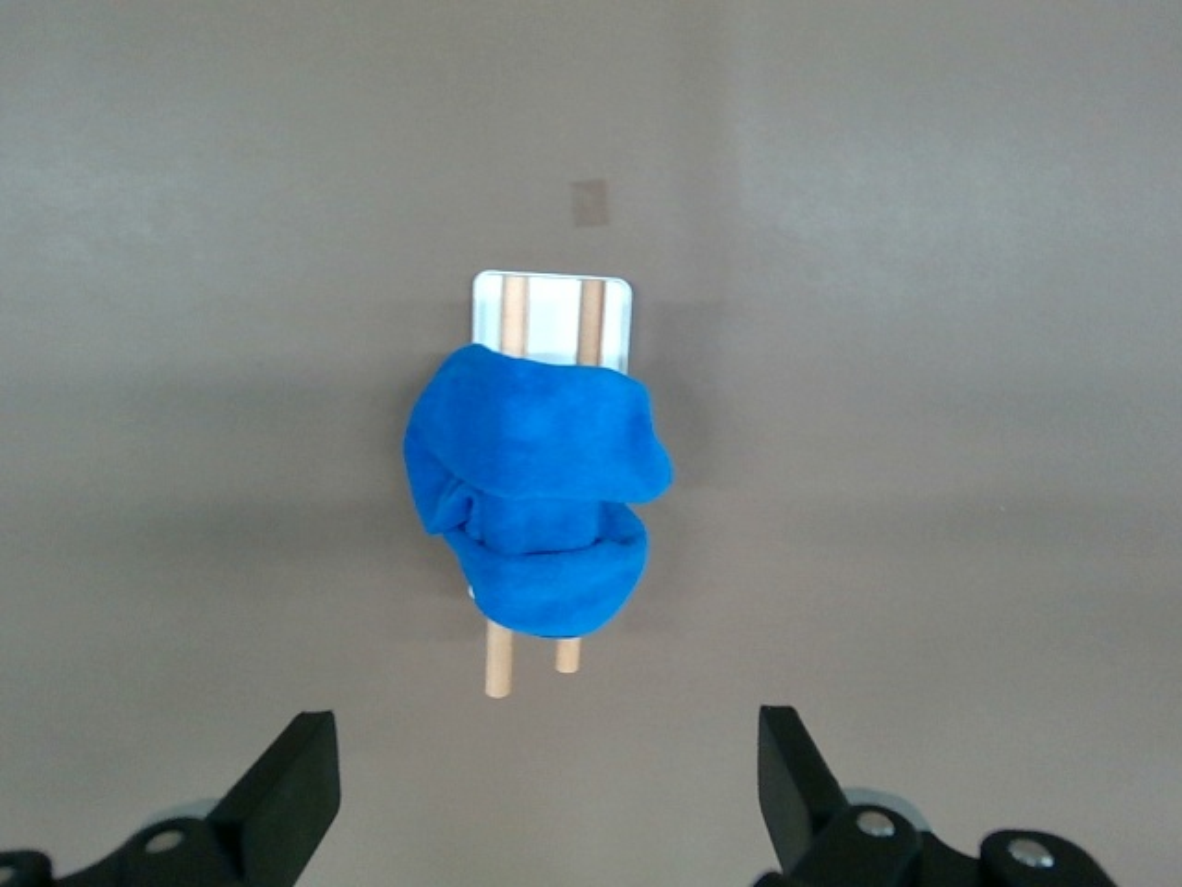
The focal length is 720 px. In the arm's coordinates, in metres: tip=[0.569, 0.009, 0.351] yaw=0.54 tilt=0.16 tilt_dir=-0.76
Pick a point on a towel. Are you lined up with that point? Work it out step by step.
Towel: pixel (527, 453)
Where the gripper would land: (559, 469)
Error right in the picture ≈ -0.017 m
Error up in the picture ≈ 0.011 m
Picture right, in the arm's axes = (cos(yaw), sin(yaw)) = (cos(0.54), sin(0.54)) = (0.858, 0.514)
Picture up, in the arm's axes = (-sin(yaw), cos(yaw)) = (-0.514, 0.858)
Move = error right × picture right + error up × picture up = -0.017 × (0.858, 0.514) + 0.011 × (-0.514, 0.858) = (-0.020, 0.001) m
Goal = tip + move = (0.569, 0.009) + (-0.020, 0.001) = (0.549, 0.010) m
Distance to move = √((-0.020)² + 0.001²) = 0.02002 m
Lined up (within 0.02 m)? 0.02002 ≥ 0.02, so no
